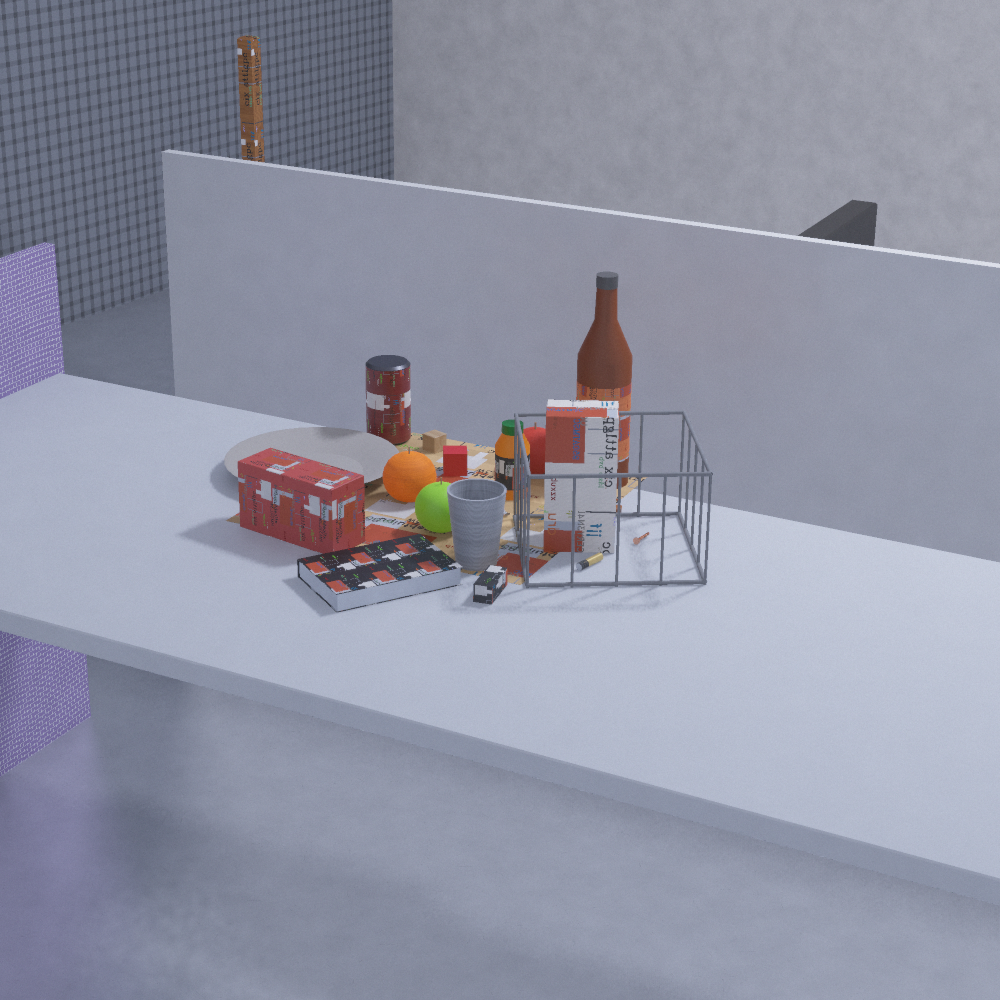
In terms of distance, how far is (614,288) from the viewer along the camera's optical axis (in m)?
2.737

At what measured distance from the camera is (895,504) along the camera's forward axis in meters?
3.010

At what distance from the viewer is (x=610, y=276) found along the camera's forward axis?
2.734 m

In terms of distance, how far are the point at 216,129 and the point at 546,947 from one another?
360.8 cm

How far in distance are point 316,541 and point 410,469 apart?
0.640 feet

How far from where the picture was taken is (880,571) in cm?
258.0

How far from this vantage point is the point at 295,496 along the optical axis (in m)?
2.611

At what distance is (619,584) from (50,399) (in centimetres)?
108.5

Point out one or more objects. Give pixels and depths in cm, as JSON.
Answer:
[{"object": "box", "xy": [301, 501], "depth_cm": 260.7}, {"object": "cube", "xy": [434, 441], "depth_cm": 293.9}]

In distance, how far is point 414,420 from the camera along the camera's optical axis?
3.370 metres

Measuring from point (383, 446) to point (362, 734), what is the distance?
735 millimetres

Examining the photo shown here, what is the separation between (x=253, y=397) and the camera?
3.515 metres

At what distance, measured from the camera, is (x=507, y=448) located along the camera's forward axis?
275.9 cm

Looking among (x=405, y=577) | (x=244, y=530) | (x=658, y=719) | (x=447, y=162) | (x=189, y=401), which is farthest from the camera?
(x=447, y=162)

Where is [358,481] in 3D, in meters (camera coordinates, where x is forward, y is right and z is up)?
(2.608, -0.182, 0.024)

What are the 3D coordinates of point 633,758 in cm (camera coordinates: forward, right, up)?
(213.3, 14.1, -27.3)

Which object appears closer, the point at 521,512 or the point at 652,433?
the point at 521,512
